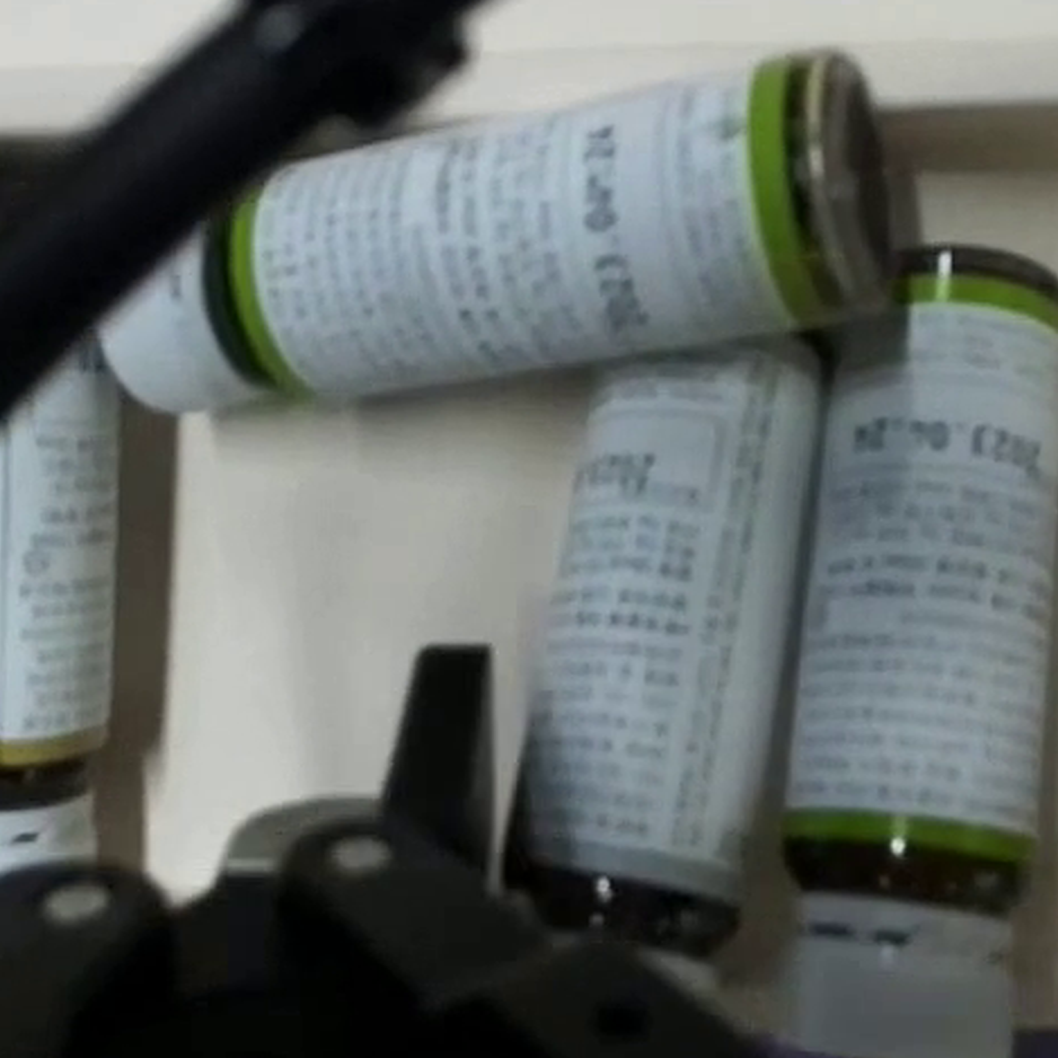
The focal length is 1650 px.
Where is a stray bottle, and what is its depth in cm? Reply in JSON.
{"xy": [944, 429], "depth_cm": 16.4}
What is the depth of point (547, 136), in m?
0.15
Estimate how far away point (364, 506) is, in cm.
19.0
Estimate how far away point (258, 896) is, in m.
0.12
